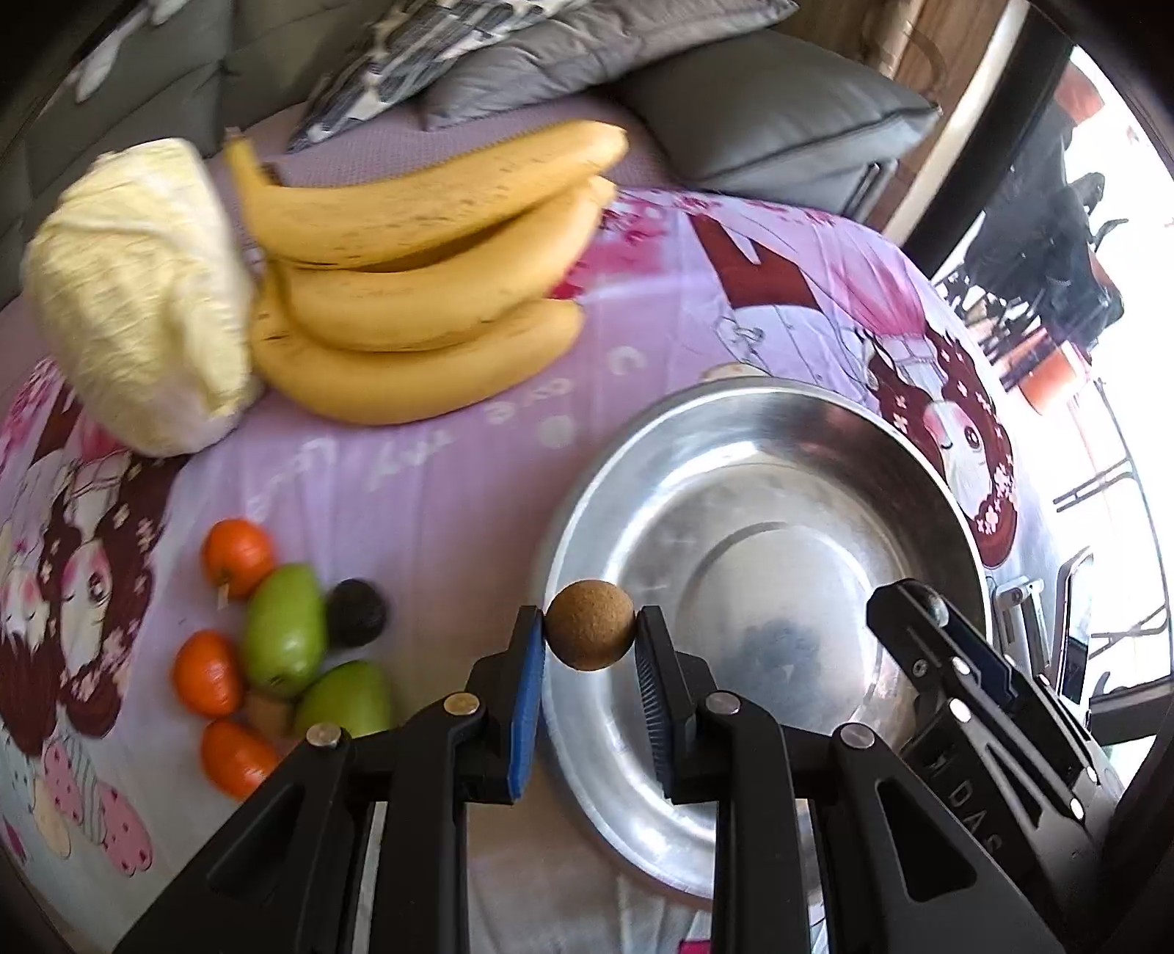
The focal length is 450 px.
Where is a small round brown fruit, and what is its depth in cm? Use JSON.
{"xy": [593, 614], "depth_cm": 11.5}
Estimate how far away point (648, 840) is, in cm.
13.2
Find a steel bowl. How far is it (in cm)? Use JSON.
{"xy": [756, 508], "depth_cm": 20.6}
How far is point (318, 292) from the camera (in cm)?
15.1
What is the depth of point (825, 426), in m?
0.201
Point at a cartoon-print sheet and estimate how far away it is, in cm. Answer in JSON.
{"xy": [690, 289], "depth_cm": 26.0}
